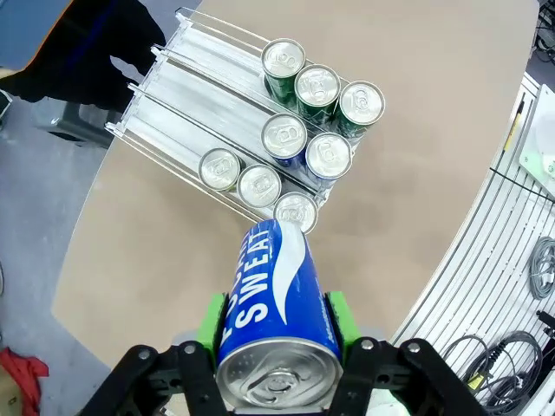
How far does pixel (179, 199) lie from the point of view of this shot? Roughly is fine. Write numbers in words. fifty centimetres
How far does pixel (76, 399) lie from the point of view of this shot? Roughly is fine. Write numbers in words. one hundred fifty-four centimetres
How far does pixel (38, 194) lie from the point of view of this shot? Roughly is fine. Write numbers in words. one hundred forty-nine centimetres
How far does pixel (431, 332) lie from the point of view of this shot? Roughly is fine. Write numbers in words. sixty centimetres
